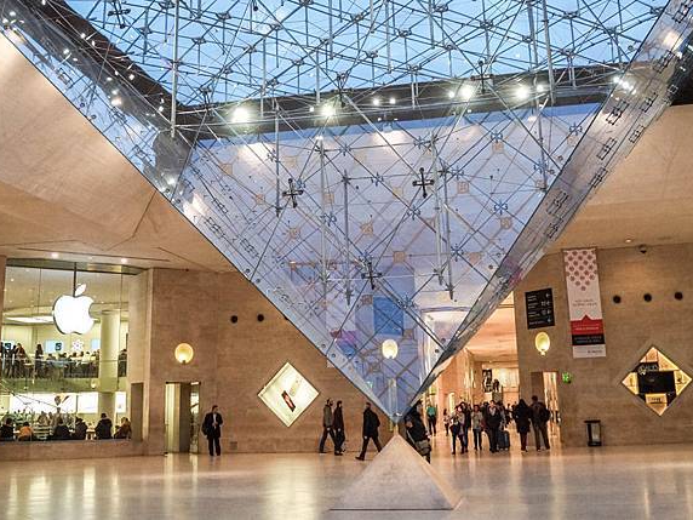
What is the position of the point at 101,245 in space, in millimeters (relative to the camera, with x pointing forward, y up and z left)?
(14563, 283, 4784)

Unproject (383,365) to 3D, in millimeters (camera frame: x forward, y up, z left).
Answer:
(7276, -1028, -360)

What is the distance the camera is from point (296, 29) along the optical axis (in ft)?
40.3

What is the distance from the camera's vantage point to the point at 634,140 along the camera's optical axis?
897 cm

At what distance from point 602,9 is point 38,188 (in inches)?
333

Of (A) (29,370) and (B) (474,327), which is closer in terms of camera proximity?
(B) (474,327)

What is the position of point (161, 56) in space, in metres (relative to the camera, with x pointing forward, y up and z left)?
(11.97, 3.26, 2.96)

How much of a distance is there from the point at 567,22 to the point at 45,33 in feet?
23.2

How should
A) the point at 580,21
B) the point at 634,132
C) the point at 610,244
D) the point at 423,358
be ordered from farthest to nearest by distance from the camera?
1. the point at 610,244
2. the point at 580,21
3. the point at 634,132
4. the point at 423,358

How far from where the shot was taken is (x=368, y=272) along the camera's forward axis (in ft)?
27.4

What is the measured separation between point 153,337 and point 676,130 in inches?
449

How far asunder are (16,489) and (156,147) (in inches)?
195

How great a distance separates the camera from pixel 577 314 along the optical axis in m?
16.1

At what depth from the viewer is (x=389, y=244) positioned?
857 centimetres

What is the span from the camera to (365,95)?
11937 millimetres

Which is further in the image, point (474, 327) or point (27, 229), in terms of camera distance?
point (27, 229)

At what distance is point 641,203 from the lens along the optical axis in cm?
1276

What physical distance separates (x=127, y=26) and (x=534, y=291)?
1019 cm

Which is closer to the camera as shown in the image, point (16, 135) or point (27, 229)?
point (16, 135)

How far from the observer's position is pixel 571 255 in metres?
16.4

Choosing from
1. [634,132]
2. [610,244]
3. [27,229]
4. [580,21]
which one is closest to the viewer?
[634,132]

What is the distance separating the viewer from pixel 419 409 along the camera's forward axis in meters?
12.0

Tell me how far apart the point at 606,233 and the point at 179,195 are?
28.8 feet
